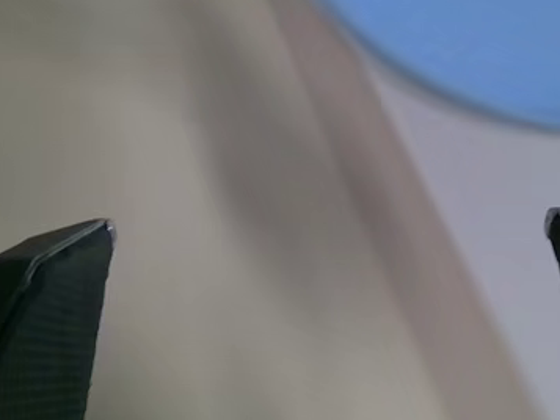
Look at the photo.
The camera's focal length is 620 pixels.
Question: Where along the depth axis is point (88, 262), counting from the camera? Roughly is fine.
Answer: Depth: 0.09 m.

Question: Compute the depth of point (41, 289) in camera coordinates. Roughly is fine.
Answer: Estimated at 0.07 m.

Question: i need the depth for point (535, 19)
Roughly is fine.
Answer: 0.24 m.

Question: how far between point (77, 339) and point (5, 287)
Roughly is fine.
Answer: Around 0.02 m, point to point.

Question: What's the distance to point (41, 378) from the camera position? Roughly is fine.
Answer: 0.07 m, roughly.

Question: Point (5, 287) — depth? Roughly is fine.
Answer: About 0.07 m.

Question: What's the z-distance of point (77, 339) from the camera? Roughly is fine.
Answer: The depth is 0.09 m.

